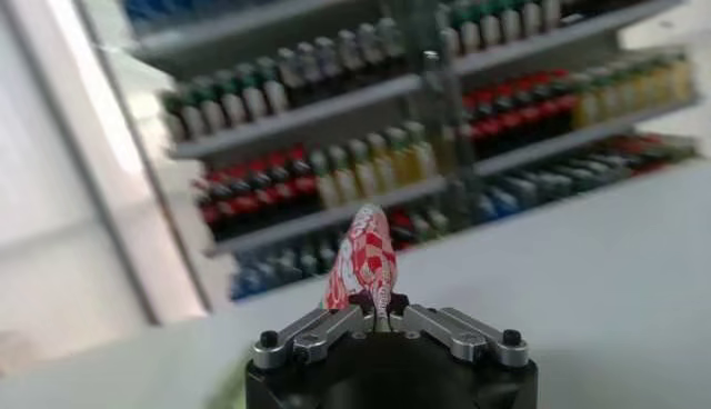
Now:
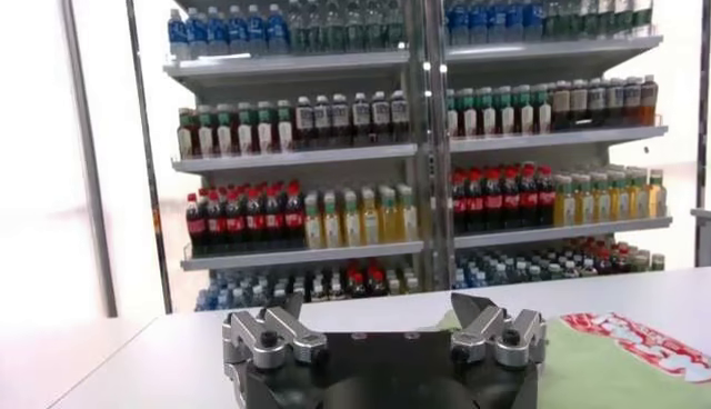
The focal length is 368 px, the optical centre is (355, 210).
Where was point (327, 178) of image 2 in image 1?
[332, 133]
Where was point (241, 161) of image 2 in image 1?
[238, 135]
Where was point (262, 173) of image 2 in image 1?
[263, 143]
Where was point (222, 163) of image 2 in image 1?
[218, 142]
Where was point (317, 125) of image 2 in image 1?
[308, 78]
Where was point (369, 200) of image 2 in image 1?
[379, 146]
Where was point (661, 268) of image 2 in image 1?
[699, 153]
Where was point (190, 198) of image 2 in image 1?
[195, 185]
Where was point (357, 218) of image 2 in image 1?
[370, 167]
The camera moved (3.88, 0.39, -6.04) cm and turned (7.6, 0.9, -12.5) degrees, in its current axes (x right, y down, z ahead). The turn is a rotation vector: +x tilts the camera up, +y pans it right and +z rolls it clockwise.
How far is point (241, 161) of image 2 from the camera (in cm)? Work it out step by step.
Same point in image 1: (238, 135)
Lens distortion: small
With the camera's turn undone = (238, 135) rotated by (-7.6, -0.9, 12.5) degrees = (248, 161)
Parallax in x = 248 - 241 = 7 px, too small to triangulate
Depth by eye ≈ 129.9 cm
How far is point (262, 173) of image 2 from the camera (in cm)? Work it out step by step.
Same point in image 1: (263, 143)
Lens distortion: small
With the camera's turn undone = (263, 143) rotated by (-7.6, -0.9, 12.5) degrees = (270, 173)
Parallax in x = 270 - 262 = 8 px, too small to triangulate
Depth by eye ≈ 161.5 cm
